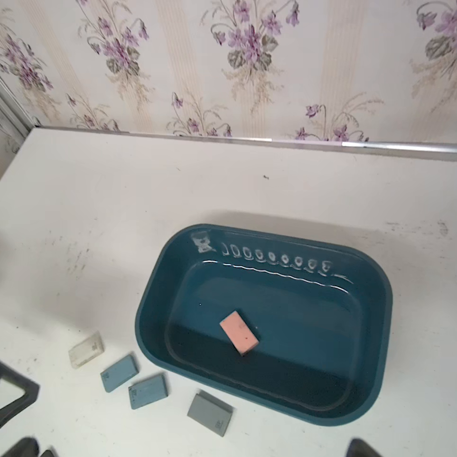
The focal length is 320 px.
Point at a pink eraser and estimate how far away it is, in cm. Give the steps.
Location: (234, 325)
Opposite edges: (227, 317), (250, 349)
Size in the image = sqrt((250 - 227)**2 + (349 - 317)**2) = 39 px
True size ~ 4.4 cm
Distance = focal length * true size / size in the image = 320 * 4.4 / 39 = 36.1 cm
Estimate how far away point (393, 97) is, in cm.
41.3
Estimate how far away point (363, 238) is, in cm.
39.3
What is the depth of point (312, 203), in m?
0.43
